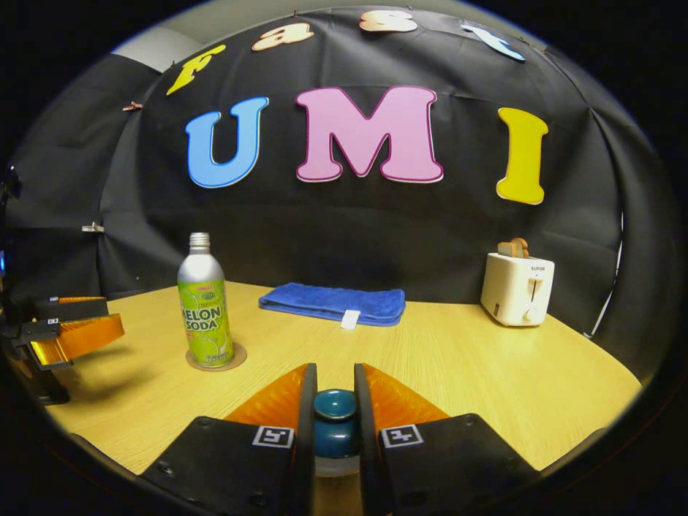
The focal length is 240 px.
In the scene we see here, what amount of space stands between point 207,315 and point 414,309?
0.52 m

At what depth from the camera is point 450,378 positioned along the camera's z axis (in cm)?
26.5

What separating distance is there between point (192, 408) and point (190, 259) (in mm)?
203

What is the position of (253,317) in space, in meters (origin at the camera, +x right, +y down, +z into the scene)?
(-0.210, 0.157, 0.500)

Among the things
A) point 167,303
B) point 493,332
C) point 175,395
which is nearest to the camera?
point 175,395

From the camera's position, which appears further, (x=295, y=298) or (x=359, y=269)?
(x=359, y=269)

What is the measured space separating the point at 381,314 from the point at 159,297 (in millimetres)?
635

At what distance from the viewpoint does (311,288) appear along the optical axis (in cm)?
71.5

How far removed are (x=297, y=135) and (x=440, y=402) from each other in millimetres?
720

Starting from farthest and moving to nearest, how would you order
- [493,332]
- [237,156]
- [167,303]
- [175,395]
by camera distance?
1. [237,156]
2. [167,303]
3. [493,332]
4. [175,395]

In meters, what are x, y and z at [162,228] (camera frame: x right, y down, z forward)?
(-0.721, -0.142, 0.726)

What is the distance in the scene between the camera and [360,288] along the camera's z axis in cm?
69.9

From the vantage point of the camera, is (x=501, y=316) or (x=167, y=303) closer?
(x=501, y=316)

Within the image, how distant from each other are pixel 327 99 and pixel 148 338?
763 mm

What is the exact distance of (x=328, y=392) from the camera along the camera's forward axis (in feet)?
0.32

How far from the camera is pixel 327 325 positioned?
48.5 centimetres

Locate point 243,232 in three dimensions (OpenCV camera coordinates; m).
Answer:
(-0.317, -0.093, 0.695)

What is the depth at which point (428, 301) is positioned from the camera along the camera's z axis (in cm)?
66.9

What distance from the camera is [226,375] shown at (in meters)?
0.25

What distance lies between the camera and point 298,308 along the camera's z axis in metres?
0.56

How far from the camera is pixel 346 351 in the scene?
0.36 m

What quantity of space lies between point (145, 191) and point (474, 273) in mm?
1260

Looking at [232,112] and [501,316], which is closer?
[501,316]
